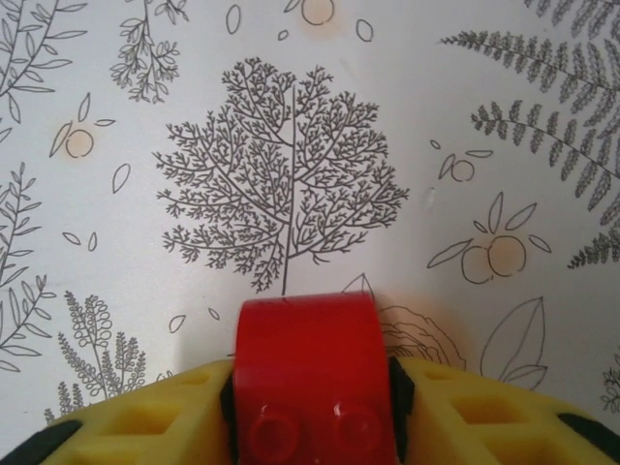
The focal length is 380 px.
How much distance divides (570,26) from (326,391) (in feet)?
0.370

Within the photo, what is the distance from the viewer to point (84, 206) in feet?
0.317

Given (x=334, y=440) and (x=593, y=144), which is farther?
(x=593, y=144)

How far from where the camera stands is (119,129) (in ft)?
0.321

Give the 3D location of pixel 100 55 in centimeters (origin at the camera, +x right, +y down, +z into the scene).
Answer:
(-5.6, -4.7, 9.9)

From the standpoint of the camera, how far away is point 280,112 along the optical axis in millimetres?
99

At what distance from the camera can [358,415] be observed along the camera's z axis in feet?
0.248

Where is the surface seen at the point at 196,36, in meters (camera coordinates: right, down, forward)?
(-0.031, -0.052, 0.100)

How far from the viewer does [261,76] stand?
3.90 inches

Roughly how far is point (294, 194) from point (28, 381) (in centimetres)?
8.2

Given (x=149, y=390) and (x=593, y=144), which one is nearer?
(x=149, y=390)

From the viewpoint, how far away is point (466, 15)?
0.330ft

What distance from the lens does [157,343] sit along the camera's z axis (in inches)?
3.74

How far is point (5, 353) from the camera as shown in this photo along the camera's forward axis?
9.4 cm

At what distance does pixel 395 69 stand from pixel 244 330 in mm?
76

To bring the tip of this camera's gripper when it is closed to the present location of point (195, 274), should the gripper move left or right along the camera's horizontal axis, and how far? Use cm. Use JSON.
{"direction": "left", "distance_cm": 3.1}

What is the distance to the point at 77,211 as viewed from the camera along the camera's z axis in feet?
0.317

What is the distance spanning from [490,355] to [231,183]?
79 millimetres

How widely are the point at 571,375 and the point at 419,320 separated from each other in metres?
0.041

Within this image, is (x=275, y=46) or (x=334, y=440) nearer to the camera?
(x=334, y=440)

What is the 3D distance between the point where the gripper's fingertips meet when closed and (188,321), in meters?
0.035

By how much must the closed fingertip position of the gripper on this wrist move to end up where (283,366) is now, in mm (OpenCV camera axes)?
(-7, -8, -15)

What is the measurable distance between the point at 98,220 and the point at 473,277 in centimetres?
9.7

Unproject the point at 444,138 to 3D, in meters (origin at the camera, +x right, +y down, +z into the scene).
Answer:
(0.034, -0.025, 0.099)
